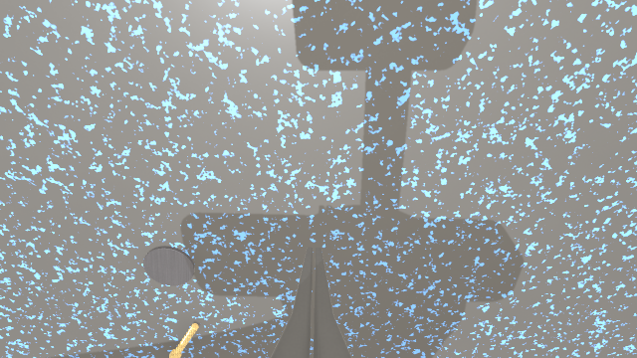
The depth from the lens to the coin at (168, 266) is 20.0 centimeters.
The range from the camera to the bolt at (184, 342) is 22.5 centimeters.
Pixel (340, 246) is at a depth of 19.5 centimeters.
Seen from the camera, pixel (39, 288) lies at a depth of 21.2 centimeters.
